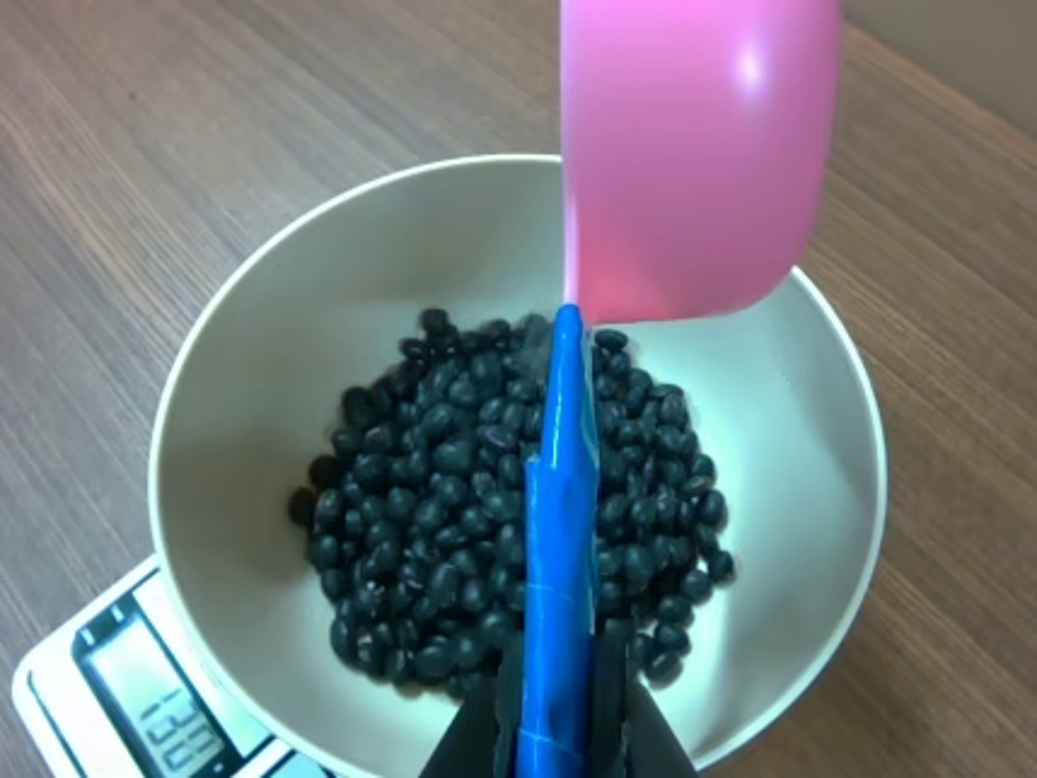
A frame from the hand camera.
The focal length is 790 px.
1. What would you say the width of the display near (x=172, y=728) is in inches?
0.7 in
